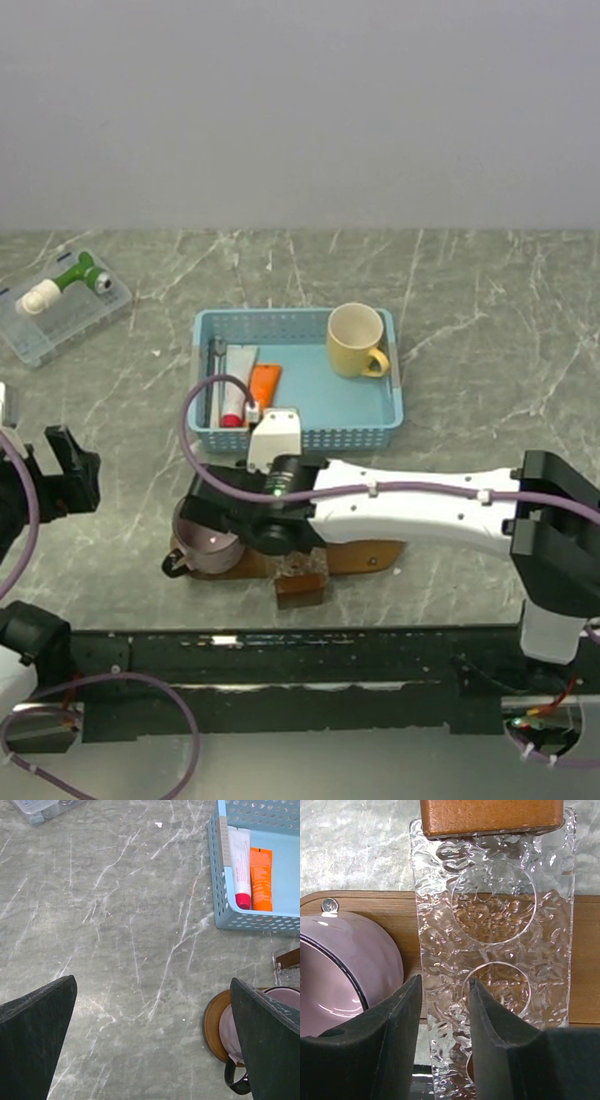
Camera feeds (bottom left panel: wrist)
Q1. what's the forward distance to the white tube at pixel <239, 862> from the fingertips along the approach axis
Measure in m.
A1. 0.302

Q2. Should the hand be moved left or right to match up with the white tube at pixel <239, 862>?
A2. right

